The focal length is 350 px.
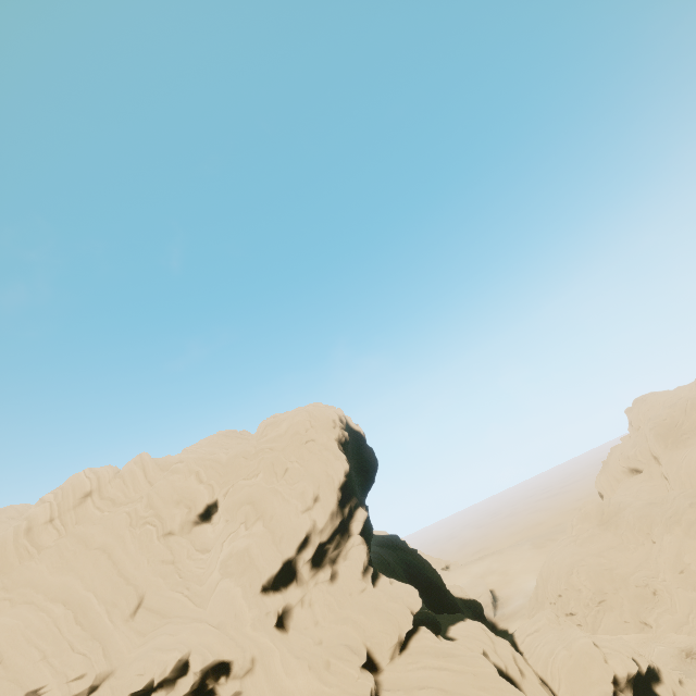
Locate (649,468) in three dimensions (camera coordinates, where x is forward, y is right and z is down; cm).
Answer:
(7100, 6157, 2452)

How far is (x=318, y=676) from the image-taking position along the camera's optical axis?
833 inches

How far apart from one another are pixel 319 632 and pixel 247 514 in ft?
31.0

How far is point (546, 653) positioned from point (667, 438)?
176ft

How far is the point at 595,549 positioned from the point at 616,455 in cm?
2623

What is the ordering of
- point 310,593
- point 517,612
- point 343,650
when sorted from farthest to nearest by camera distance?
point 517,612, point 310,593, point 343,650

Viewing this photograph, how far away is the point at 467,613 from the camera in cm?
6184

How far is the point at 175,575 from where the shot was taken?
27.4 m

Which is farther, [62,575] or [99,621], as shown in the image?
[62,575]

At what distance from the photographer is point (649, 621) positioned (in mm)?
51094

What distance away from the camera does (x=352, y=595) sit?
26156 mm

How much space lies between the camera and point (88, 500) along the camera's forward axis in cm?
3400

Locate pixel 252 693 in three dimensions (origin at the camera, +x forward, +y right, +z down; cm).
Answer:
(2100, -574, 2084)

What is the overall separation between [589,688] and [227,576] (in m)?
36.7

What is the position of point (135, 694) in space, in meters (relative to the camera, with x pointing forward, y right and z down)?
(20.42, -12.48, 20.33)

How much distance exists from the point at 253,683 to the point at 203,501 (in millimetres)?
14082

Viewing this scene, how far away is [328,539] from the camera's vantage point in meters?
27.8

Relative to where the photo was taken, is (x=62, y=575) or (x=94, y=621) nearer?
(x=94, y=621)

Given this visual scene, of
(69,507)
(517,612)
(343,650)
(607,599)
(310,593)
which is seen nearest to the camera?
(343,650)

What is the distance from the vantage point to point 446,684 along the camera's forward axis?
20688 mm

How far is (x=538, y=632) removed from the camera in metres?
41.5

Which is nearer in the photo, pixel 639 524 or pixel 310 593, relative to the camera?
pixel 310 593

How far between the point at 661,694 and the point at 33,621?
2295 inches
